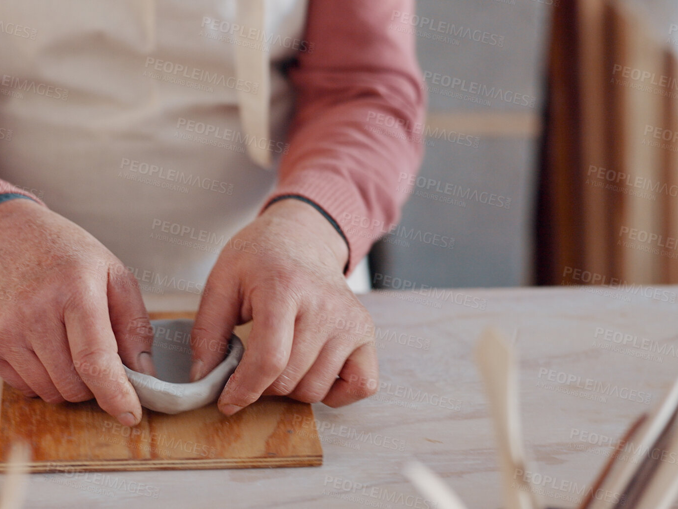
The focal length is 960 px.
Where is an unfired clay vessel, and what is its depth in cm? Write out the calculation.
Location: (179, 371)
Opposite edges: (135, 388), (242, 345)
Size in the image = sqrt((242 - 135)^2 + (388 - 345)^2) = 115 px
True size: about 8.5 cm
Distance = focal length * true size / size in the image = 960 * 8.5 / 115 = 71.0 cm
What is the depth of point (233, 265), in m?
0.75
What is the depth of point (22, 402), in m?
0.71
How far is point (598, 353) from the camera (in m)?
0.80
